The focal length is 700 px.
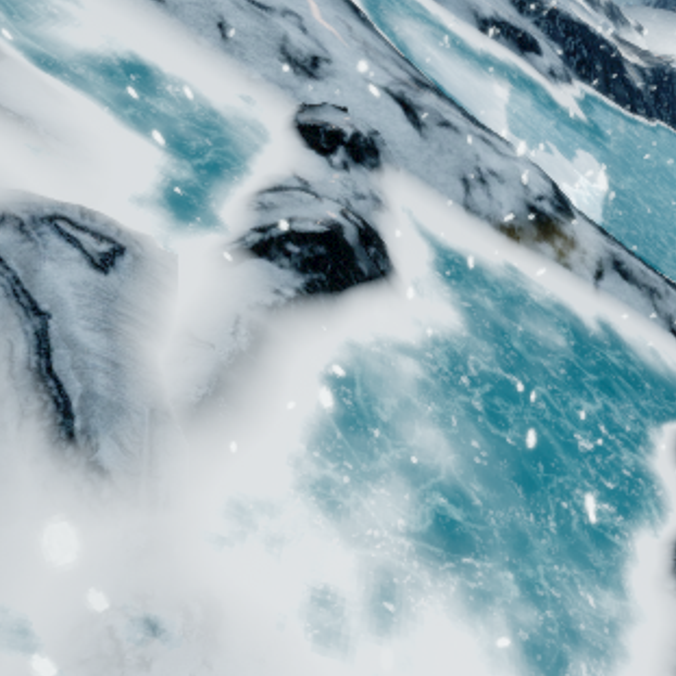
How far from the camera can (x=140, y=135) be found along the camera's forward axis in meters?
5.93

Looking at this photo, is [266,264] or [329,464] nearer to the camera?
[329,464]

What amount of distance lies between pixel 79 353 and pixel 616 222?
34.2 ft

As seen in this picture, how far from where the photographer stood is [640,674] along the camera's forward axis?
172 inches

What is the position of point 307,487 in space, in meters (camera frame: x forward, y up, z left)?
(4.31, -0.92, 0.16)

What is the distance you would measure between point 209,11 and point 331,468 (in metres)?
5.00

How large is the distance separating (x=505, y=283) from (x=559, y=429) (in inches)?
74.9

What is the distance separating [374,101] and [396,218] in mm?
1779

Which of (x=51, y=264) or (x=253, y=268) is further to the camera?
(x=253, y=268)

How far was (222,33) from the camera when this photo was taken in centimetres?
727

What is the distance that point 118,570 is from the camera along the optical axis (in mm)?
3292

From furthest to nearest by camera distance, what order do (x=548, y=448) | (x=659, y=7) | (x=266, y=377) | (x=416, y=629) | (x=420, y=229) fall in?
(x=659, y=7) > (x=420, y=229) > (x=548, y=448) > (x=266, y=377) > (x=416, y=629)

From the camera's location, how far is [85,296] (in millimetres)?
4084

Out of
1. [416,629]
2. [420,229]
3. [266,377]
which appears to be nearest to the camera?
[416,629]

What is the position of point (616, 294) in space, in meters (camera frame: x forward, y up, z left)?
(8.51, 0.57, -3.59)

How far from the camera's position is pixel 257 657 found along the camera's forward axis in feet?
10.8

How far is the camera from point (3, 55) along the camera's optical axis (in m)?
5.41

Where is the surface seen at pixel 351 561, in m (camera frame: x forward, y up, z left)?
(4.12, -1.33, -0.09)

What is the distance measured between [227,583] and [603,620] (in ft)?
9.47

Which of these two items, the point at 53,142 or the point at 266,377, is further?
the point at 53,142

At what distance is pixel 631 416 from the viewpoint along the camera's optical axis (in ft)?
23.5

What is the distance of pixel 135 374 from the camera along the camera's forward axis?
13.0 ft

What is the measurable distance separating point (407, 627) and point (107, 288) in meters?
2.56
